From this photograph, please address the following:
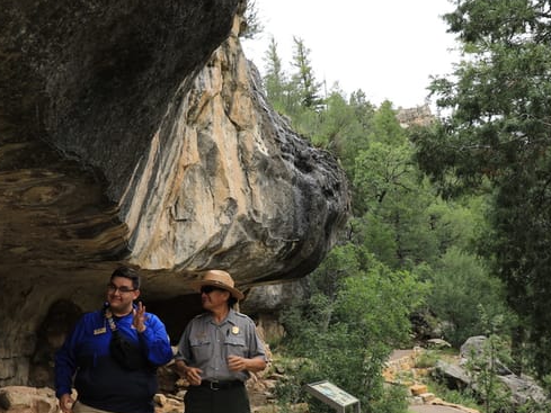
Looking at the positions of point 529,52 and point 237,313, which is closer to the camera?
point 237,313

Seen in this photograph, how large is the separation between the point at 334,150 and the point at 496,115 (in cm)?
1330

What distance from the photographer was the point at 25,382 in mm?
7109

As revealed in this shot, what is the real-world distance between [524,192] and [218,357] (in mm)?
4748

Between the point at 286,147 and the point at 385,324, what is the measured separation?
17.3ft

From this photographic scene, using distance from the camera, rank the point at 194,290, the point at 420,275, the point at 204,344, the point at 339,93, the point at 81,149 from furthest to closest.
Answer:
1. the point at 339,93
2. the point at 420,275
3. the point at 194,290
4. the point at 204,344
5. the point at 81,149

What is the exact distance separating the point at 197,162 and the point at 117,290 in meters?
2.70

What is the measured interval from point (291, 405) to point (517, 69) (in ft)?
19.3

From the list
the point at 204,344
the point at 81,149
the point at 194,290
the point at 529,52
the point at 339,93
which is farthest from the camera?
the point at 339,93

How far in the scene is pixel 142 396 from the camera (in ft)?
12.0

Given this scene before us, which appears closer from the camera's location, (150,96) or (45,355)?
(150,96)

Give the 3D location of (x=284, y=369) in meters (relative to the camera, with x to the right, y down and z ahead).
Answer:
(0.15, 2.83, 12.19)

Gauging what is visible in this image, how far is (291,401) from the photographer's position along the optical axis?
10932 mm

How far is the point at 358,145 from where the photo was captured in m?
27.5

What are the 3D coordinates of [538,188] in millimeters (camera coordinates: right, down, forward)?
(2659, -171, 7568)

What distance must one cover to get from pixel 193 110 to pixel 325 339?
7044 millimetres

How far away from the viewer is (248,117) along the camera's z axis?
7092 mm

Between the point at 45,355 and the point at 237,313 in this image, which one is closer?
the point at 237,313

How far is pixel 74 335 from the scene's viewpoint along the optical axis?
364cm

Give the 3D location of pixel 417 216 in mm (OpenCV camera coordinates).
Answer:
(5090, 397, 26325)

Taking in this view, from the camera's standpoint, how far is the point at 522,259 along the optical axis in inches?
317

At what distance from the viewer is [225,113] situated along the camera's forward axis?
6.74 metres

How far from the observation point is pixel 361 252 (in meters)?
18.5
